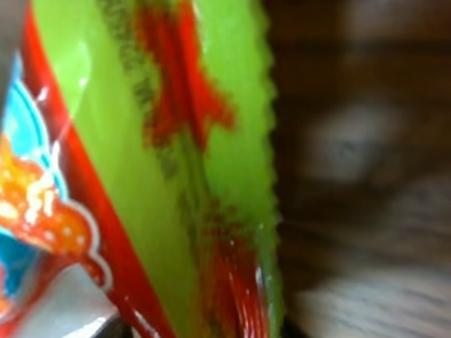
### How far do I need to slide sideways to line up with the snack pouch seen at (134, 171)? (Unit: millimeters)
11 mm left

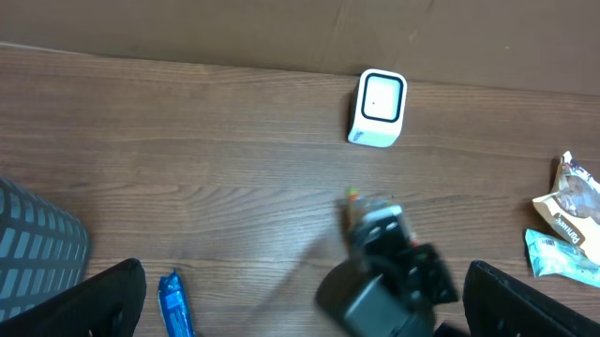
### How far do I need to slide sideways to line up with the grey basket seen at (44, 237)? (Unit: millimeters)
284 mm left

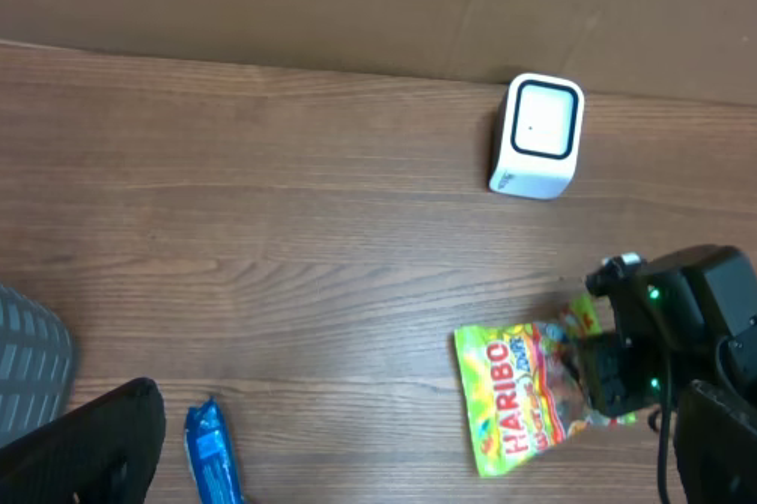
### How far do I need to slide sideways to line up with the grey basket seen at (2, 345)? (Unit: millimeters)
284 mm left

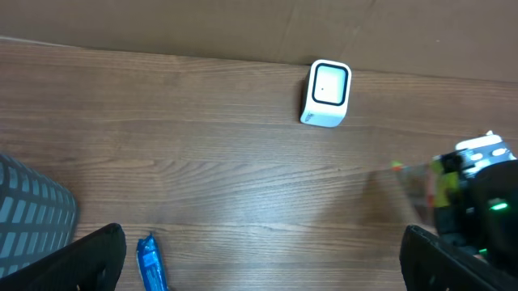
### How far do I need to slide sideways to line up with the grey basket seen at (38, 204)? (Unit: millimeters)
284 mm left

